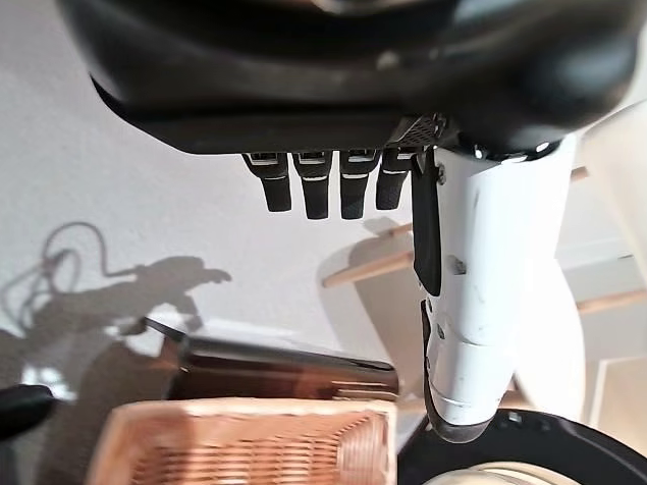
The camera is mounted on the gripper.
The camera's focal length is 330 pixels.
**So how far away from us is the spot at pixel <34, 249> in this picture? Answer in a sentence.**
The spot at pixel <34, 249> lies at roughly 51.3 cm from the camera.

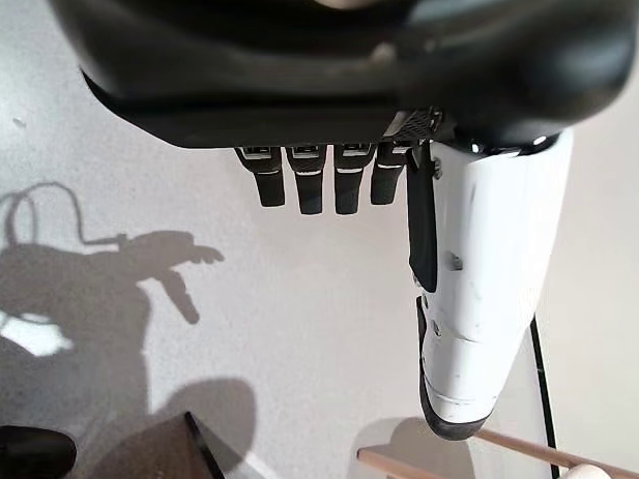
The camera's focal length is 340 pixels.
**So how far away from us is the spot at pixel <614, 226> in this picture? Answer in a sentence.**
The spot at pixel <614, 226> lies at roughly 116.4 cm from the camera.

